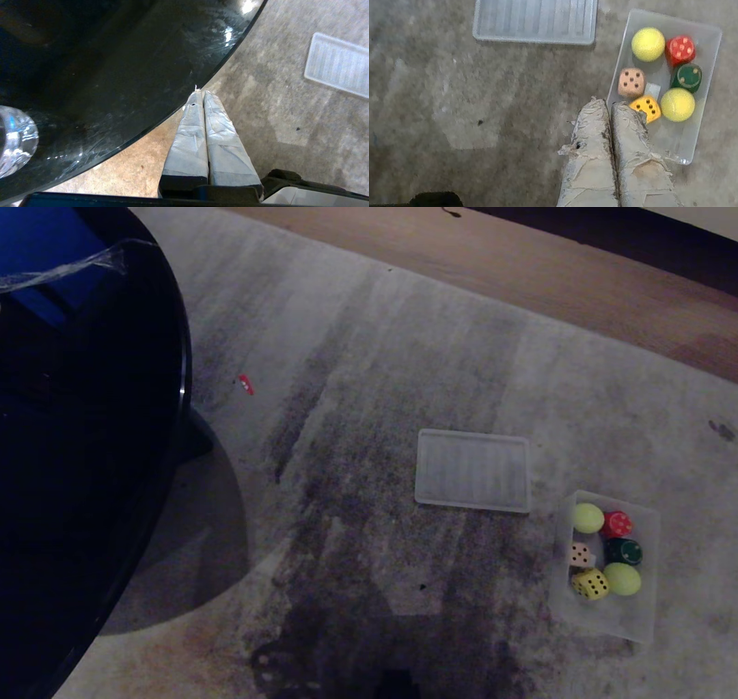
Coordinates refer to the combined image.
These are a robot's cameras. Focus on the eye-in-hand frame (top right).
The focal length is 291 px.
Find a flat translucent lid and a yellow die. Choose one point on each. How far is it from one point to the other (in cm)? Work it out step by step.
Flat translucent lid: at (536, 3), depth: about 65.6 cm
Yellow die: at (647, 108), depth: about 56.2 cm
Gap across the image: about 33.5 cm
Depth gap = 65.6 - 56.2 = 9.4 cm
Distance = sqrt(gap across the image^2 + depth gap^2) = sqrt(33.5^2 + 9.4^2) = 34.8 cm
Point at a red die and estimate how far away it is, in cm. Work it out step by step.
Position in the image: (680, 48)
Opposite edges: (666, 54), (695, 45)
Span in pixels = sqrt((695 - 666)^2 + (54 - 45)^2) = 30 px
Real span: about 5.8 cm
Depth = focal length * real span / span in pixels = 291 * 5.8 / 30 = 56.3 cm
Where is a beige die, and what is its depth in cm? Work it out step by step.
Position in the image: (631, 82)
Opposite edges: (630, 98), (633, 67)
Span in pixels = sqrt((633 - 630)^2 + (98 - 67)^2) = 31 px
Real span: about 6.1 cm
Depth = focal length * real span / span in pixels = 291 * 6.1 / 31 = 57.3 cm
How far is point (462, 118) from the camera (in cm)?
65.1
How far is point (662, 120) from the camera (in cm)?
61.3
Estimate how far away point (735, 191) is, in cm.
59.6
